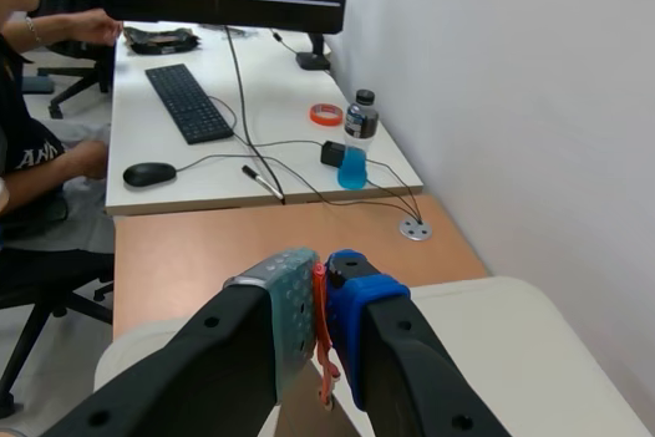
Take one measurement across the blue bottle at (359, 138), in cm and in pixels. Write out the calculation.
Physical span ≈ 22.3 cm
Edges: (352, 188), (366, 90)
Span in pixels = √((366 − 352)² + (188 − 90)²) = 99 px
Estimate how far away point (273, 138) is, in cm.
121.3
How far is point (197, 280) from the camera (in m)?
0.864
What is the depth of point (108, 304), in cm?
166.0
